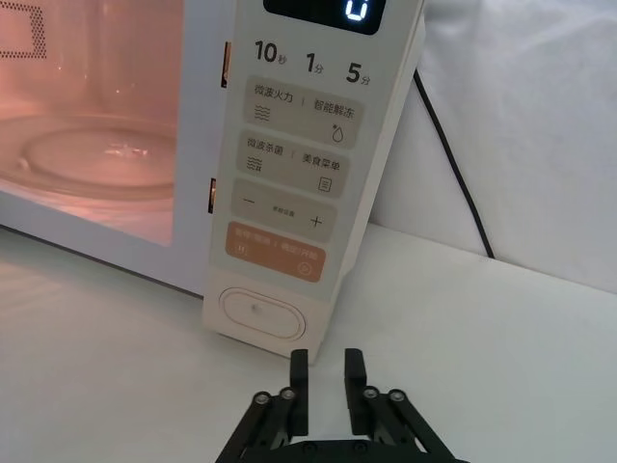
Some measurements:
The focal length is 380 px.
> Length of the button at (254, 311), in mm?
around 57 millimeters
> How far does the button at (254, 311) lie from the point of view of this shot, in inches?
around 9.5 inches
